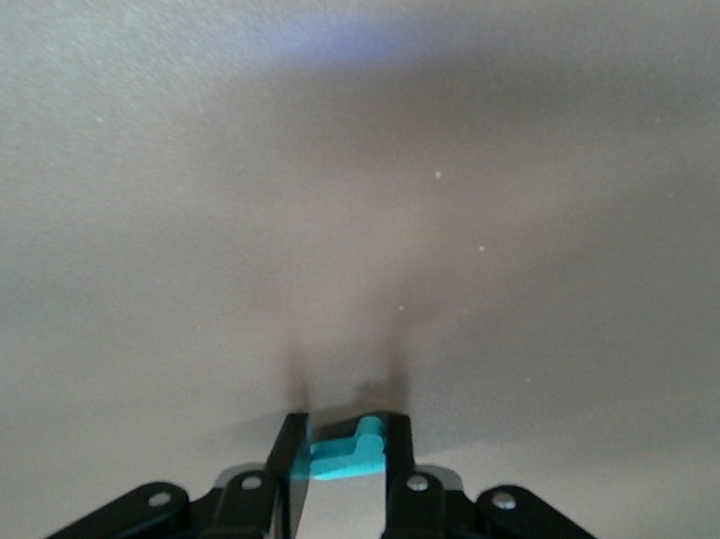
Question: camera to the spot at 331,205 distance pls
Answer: That's 0.133 m.

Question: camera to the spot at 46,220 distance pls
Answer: That's 0.138 m.

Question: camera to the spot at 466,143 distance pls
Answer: That's 0.126 m.

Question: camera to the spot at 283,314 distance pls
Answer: That's 0.147 m.

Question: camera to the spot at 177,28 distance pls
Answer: That's 0.118 m.

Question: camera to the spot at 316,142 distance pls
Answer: That's 0.127 m.

